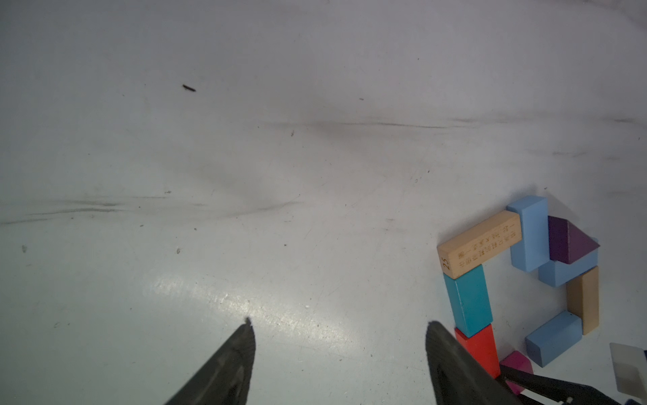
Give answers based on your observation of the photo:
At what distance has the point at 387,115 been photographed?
0.535ft

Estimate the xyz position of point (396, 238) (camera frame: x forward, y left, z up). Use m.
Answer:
(0.183, -0.053, -0.027)

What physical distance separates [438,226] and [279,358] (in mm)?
161

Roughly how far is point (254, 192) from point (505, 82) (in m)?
0.21

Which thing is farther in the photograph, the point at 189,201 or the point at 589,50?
the point at 589,50

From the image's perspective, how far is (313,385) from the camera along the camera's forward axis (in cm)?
18.7

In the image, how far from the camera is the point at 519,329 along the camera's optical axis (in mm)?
243

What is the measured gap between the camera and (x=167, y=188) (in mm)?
135

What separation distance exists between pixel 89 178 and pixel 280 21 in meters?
0.14

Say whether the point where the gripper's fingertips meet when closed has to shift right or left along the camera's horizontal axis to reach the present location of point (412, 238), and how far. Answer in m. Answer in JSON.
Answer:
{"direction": "right", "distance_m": 0.067}

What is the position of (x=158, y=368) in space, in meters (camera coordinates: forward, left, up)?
(0.152, 0.116, -0.105)

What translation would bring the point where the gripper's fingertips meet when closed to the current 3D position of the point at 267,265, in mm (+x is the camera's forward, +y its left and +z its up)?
(64, 44, 9)

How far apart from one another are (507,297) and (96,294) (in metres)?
0.34

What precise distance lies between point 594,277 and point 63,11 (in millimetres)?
457

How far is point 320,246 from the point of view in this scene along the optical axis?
16.7 cm

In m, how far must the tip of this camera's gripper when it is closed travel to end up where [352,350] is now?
0.12

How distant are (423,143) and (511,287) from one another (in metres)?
0.17

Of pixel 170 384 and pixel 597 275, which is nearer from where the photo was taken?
pixel 170 384

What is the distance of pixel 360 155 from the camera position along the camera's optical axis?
0.16 meters

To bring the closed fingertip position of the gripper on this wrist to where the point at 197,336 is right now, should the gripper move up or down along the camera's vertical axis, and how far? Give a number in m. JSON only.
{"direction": "down", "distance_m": 0.036}

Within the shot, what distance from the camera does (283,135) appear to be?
147 millimetres

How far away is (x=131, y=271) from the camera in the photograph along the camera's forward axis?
13.8 centimetres

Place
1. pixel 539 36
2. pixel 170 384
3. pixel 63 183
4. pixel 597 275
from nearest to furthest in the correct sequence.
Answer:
pixel 63 183
pixel 170 384
pixel 539 36
pixel 597 275

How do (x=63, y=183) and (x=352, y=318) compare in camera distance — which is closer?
(x=63, y=183)

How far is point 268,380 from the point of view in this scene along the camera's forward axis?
6.90 inches

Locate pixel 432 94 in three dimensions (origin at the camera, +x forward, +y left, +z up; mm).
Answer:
(169, -76, 75)

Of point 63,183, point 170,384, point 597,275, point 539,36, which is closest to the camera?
point 63,183
